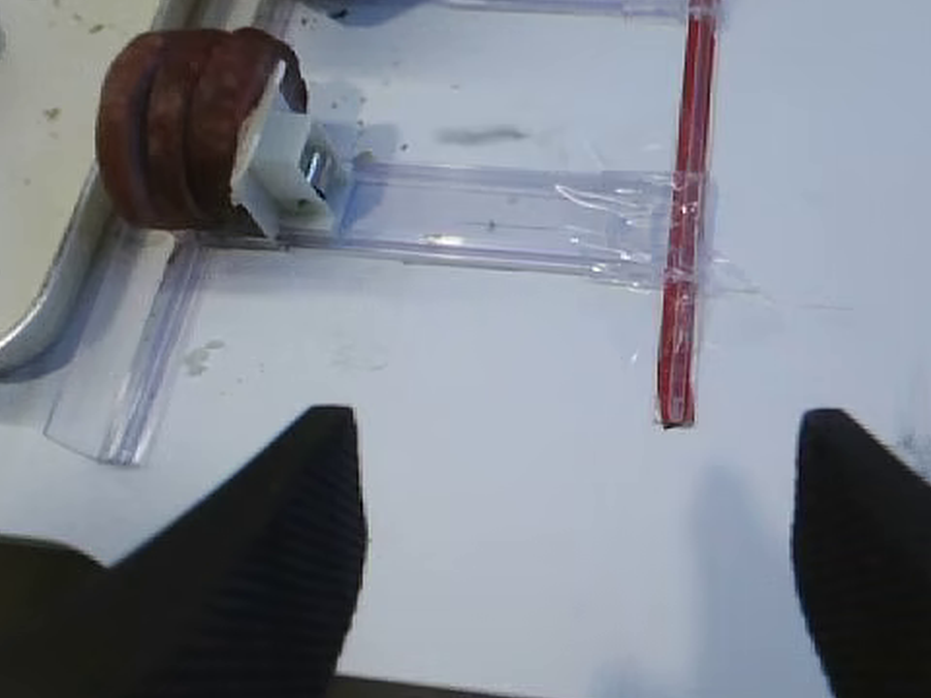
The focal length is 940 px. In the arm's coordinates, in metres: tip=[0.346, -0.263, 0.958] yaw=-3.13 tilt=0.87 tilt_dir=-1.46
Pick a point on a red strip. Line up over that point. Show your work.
Red strip: at (679, 320)
Where the gripper would land: (643, 611)
Error right in the picture ~ 0.014 m
Error up in the picture ~ 0.085 m
Picture right, in the arm's axes = (cos(yaw), sin(yaw)) = (cos(-3.13), sin(-3.13)) = (-1.000, -0.012)
Picture up, in the arm's axes = (-sin(yaw), cos(yaw)) = (0.012, -1.000)
Move = error right * picture right + error up * picture up = 0.014 * (-1.000, -0.012) + 0.085 * (0.012, -1.000) = (-0.013, -0.085) m
Goal = tip + move = (0.346, -0.263) + (-0.013, -0.085) = (0.333, -0.348) m
Distance to move = sqrt((-0.013)**2 + (-0.085)**2) = 0.086 m
Already lined up (within 0.02 m)? 0.086 >= 0.02, so no
